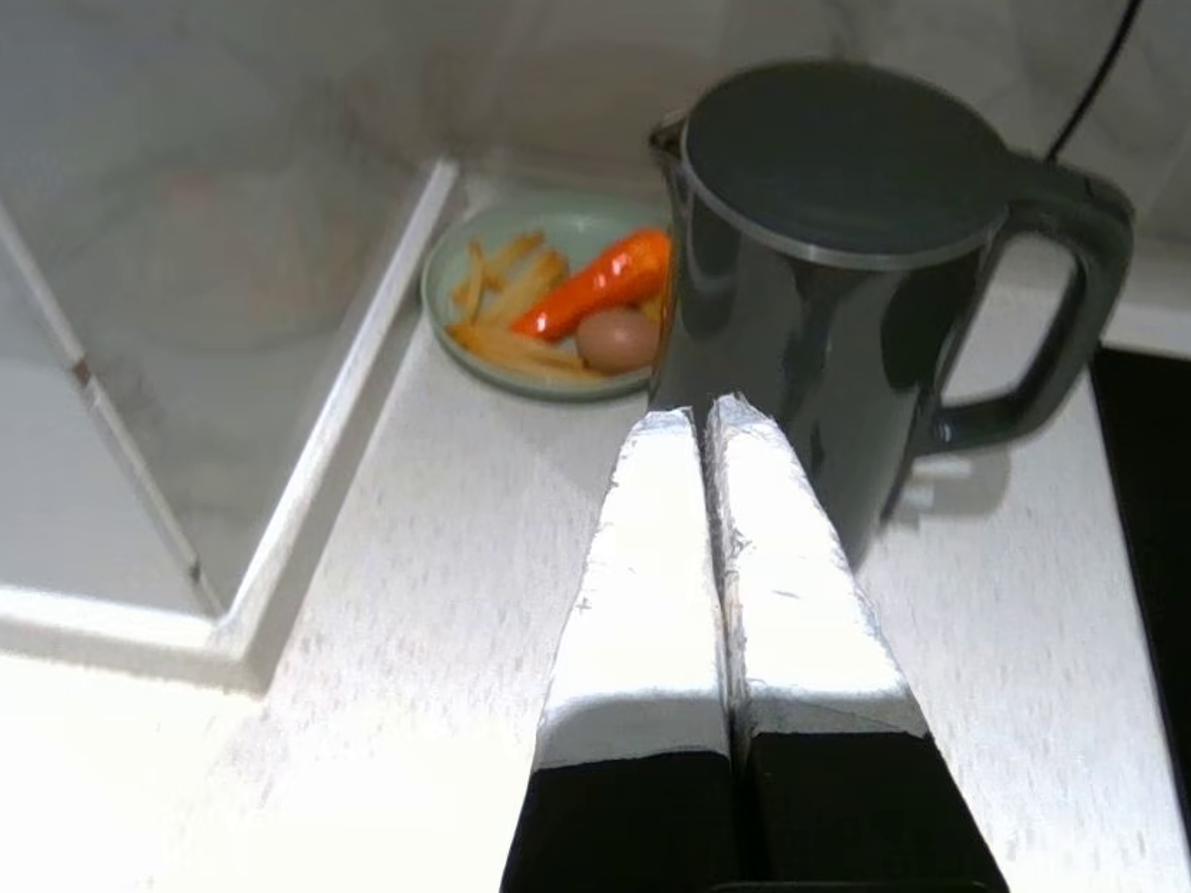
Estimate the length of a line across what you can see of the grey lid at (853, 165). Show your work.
True span ≈ 12.9 cm
Edge pixels: (685, 124), (1006, 204)
Apparent span = √((1006 - 685)² + (204 - 124)²) = 331 px
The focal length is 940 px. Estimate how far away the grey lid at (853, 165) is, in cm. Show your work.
Distance from the camera = focal length · true span / apparent span = 940 · 12.9 / 331 = 36.6 cm
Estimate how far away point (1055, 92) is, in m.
0.590
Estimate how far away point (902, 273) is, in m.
0.344
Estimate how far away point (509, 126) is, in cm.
67.2
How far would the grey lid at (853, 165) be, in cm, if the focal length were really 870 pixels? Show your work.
Distance from the camera = focal length · true span / apparent span = 870 · 12.9 / 331 = 33.9 cm
